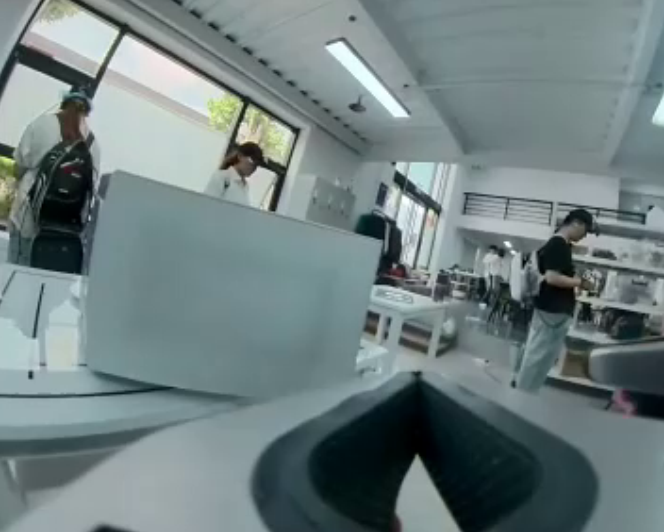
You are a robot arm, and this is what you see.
* **the spot at (197,382) camera range:** 0.37 m
* **camera-to-spot at (391,55) distance:** 1.99 m
* **the spot at (212,6)–the spot at (391,55) distance:** 1.85 m
* **greater camera distance (the spot at (212,6), the spot at (206,151)):** the spot at (206,151)
* **depth difference (the spot at (291,83) farther than the spot at (365,291)):** 2.96 m
* **the spot at (423,353) z-depth:** 2.98 m
